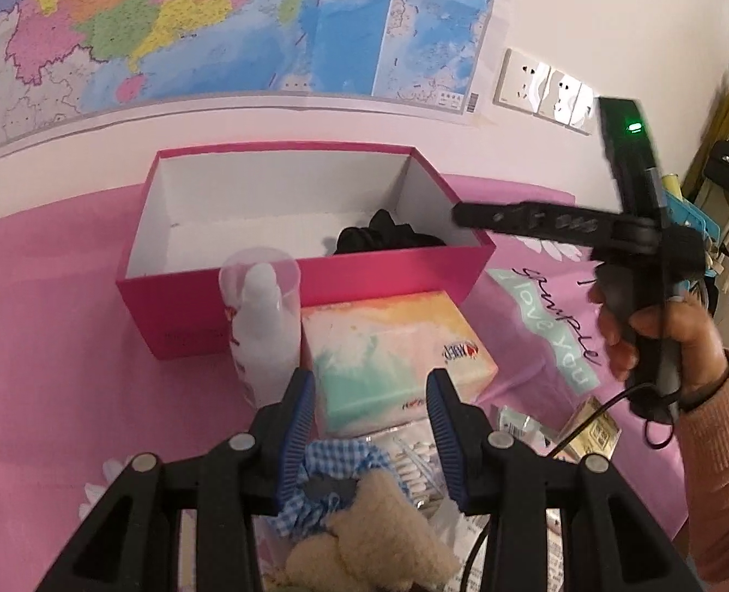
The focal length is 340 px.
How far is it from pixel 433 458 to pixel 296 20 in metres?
0.41

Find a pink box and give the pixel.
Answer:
[308, 276]

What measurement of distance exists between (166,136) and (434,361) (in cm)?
35.1

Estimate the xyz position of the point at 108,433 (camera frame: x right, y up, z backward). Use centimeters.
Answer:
(-18.7, -10.0, -17.5)

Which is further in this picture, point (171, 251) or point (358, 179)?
point (358, 179)

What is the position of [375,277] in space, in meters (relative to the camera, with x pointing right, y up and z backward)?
(0.008, 0.013, -0.236)

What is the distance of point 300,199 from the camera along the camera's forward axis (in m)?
0.36

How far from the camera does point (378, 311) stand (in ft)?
0.78

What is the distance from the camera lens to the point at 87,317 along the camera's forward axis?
239mm

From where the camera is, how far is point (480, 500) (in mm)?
62

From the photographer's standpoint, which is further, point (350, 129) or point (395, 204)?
point (395, 204)

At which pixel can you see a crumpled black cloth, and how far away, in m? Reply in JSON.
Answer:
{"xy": [383, 235], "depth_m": 0.330}

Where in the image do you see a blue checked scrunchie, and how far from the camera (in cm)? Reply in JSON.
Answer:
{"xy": [339, 459], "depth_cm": 16.7}

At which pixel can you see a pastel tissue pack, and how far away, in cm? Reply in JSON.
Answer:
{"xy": [394, 355], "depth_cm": 21.0}

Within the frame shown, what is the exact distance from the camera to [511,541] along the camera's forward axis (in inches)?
1.72

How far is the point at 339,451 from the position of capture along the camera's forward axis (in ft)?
0.55

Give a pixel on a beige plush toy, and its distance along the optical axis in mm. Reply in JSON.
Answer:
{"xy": [378, 530], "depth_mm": 125}

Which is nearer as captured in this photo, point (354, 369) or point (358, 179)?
point (354, 369)

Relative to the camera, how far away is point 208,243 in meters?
0.32

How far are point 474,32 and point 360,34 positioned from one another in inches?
5.77

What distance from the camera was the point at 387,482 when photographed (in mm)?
155

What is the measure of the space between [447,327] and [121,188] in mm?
375
